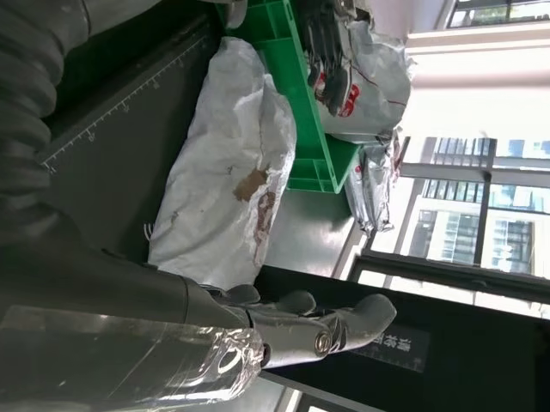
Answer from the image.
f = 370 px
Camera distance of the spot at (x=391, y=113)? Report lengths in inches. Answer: Roughly 28.9 in from the viewpoint.
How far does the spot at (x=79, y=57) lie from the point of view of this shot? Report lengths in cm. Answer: Its depth is about 37.9 cm.
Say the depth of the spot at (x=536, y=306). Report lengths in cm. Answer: Around 252.9 cm.
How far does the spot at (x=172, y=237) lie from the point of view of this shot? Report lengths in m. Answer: I'd estimate 0.426 m.
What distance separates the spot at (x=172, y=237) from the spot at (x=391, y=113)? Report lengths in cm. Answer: Roughly 51.7 cm in a straight line.
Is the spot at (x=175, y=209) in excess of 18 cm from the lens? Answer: Yep
